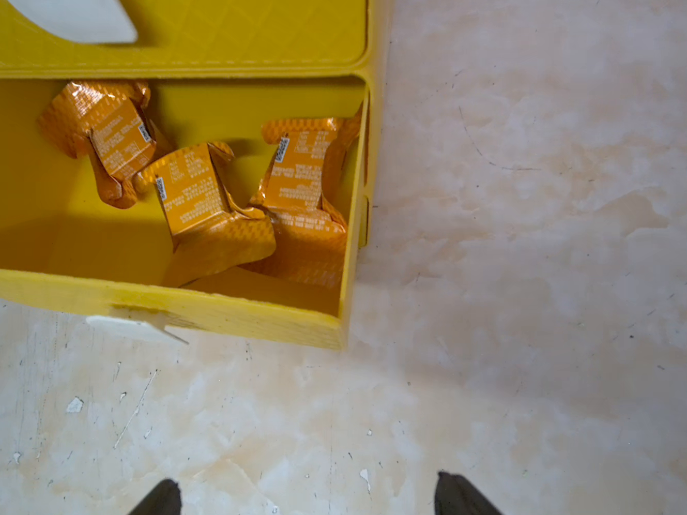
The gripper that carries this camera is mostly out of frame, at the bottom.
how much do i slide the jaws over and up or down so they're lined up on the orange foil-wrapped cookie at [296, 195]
Left: 0.9 cm / up: 5.3 cm.

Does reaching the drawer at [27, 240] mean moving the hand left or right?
Left.

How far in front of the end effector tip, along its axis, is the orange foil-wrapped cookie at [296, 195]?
11.8 cm.

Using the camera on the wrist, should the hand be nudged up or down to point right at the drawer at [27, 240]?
Up.

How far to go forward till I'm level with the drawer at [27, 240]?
12.2 cm.

